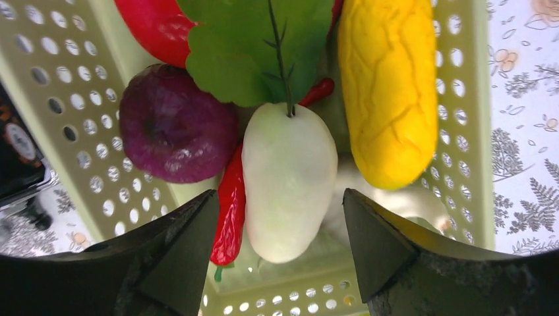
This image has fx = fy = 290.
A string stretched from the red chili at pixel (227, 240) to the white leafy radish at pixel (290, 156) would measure 8.5 centimeters.
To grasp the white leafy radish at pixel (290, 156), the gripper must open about 5.4 centimeters.
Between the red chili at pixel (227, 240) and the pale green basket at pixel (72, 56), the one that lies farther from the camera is the red chili.
